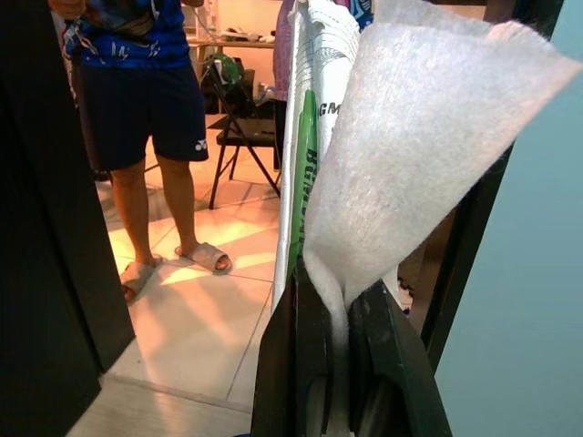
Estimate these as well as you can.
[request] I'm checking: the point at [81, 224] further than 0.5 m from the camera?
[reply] yes
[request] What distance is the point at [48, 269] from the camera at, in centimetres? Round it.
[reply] approximately 80 cm
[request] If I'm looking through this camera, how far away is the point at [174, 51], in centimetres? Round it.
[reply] approximately 104 cm
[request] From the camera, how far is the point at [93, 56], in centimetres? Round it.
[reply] approximately 96 cm
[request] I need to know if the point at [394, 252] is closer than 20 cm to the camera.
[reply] yes
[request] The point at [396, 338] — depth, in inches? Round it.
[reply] approximately 3 in
